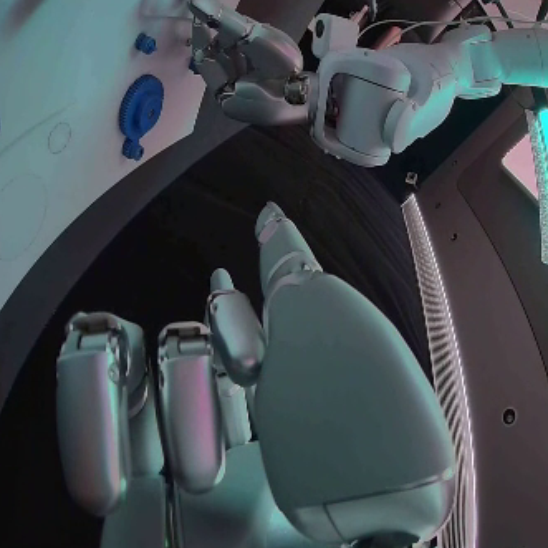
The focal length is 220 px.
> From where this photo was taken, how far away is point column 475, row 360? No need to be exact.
about 1.01 meters
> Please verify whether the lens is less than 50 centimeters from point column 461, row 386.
no
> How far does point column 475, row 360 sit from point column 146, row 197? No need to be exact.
about 1.74 meters
